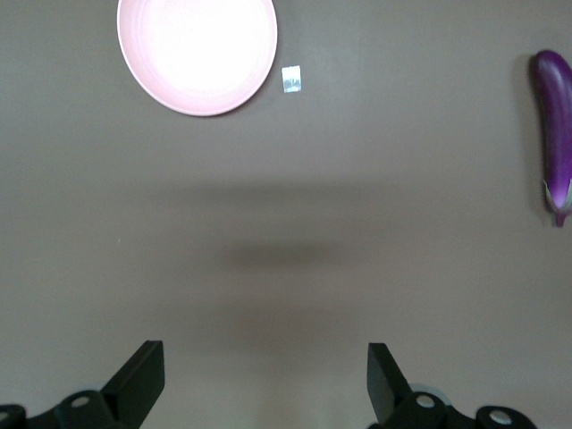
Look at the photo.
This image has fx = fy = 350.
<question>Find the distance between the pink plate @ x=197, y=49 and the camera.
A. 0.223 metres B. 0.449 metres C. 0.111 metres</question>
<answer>B</answer>
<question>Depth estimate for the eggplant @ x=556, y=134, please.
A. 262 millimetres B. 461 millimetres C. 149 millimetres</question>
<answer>B</answer>
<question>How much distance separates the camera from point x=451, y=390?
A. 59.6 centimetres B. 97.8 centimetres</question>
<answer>A</answer>
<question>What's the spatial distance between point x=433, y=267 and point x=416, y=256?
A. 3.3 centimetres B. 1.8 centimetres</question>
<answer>A</answer>
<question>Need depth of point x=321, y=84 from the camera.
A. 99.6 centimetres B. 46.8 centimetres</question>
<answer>B</answer>
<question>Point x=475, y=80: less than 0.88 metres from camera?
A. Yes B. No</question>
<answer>A</answer>
